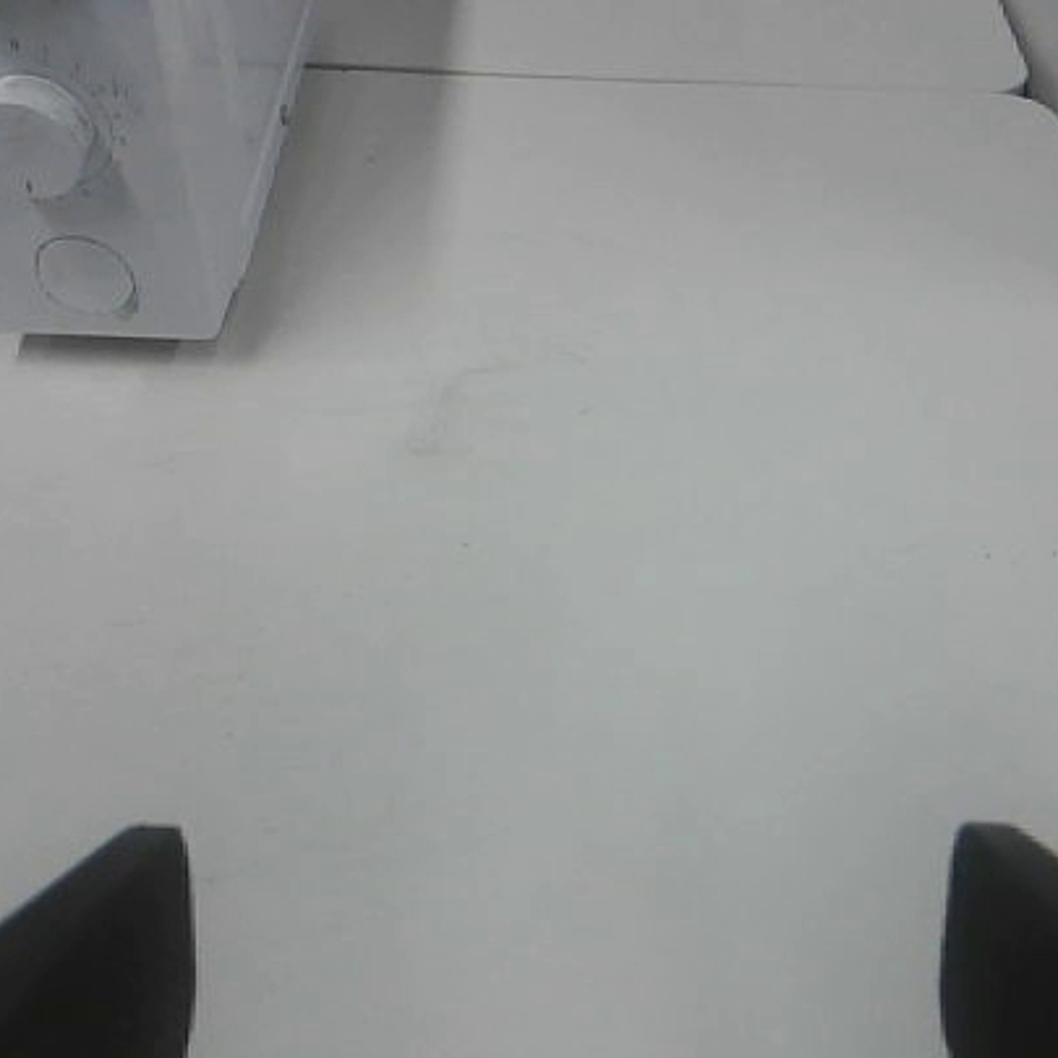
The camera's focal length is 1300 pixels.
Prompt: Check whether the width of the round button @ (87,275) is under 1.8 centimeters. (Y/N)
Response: N

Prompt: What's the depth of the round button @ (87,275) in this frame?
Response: Somewhere near 491 millimeters.

